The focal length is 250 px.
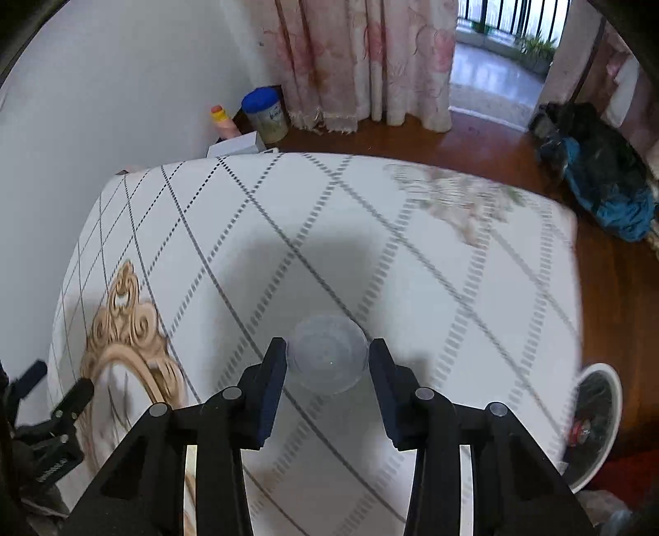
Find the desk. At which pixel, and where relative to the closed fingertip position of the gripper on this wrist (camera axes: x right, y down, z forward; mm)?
(412, 289), offset (50, -31, 18)

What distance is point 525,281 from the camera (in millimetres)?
136

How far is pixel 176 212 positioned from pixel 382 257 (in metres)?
0.183

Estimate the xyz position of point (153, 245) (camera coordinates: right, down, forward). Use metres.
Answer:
(-0.157, -0.032, 0.190)

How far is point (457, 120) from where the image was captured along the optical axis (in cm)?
75.0

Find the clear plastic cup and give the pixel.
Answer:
(328, 355)

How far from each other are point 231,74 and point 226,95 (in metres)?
0.105

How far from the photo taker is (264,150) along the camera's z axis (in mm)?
716

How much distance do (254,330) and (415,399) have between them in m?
0.110

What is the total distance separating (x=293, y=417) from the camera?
13.3 cm

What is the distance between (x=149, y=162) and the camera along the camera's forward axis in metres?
0.511

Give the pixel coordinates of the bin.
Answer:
[606,421]

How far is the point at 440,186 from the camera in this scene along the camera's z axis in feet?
0.549

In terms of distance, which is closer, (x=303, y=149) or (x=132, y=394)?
(x=132, y=394)

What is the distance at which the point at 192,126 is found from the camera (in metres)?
0.621

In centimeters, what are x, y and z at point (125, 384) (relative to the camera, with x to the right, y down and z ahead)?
(-17.4, 9.0, 15.3)

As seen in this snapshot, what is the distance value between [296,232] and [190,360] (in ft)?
0.383

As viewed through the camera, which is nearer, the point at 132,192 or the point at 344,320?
the point at 344,320

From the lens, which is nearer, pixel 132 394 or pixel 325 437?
pixel 325 437

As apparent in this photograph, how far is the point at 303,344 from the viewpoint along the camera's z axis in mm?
137
